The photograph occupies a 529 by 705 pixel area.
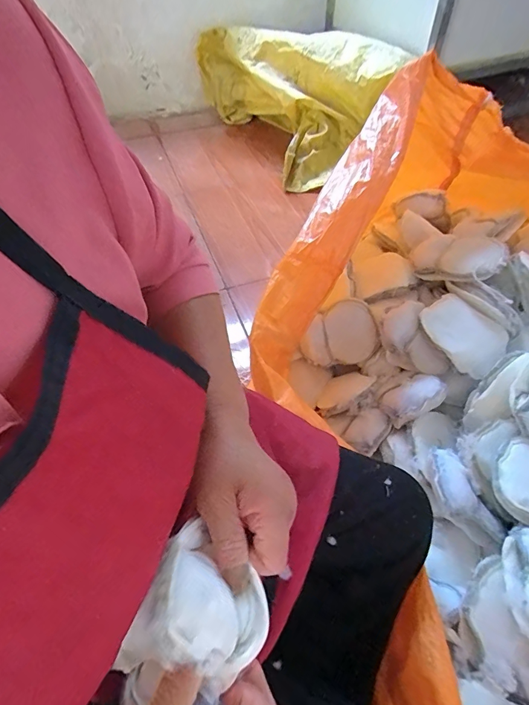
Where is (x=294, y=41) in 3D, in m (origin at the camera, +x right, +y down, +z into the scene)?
(0.114, -1.163, 1.445)

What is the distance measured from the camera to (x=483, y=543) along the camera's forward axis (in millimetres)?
645

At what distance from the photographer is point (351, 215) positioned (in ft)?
2.353

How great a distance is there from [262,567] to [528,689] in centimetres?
51.5

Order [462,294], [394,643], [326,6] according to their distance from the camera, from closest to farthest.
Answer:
[394,643], [462,294], [326,6]

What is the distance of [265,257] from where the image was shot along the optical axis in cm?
129.6

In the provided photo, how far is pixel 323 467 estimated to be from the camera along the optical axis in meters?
0.463

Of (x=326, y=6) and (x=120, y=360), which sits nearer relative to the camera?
(x=120, y=360)

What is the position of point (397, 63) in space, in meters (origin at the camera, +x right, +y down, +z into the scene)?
(0.441, -0.964, 1.285)

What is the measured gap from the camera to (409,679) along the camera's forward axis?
1.487 ft

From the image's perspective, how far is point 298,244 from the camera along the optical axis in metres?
0.692

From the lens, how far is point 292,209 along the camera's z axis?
1.437 metres

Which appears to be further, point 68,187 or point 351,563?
point 351,563

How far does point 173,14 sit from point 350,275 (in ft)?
4.962

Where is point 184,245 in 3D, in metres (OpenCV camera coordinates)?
(-0.076, -0.101, 0.367)

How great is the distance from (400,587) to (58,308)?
49.8 centimetres

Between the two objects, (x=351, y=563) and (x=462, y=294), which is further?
(x=462, y=294)

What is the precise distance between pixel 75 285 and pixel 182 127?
1989mm

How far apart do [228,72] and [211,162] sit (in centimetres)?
36.4

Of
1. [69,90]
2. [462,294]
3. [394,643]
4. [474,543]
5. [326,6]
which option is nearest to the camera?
[69,90]

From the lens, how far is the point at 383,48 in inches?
50.70

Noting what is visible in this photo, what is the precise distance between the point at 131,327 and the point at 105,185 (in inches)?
3.67

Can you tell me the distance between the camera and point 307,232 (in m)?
0.686
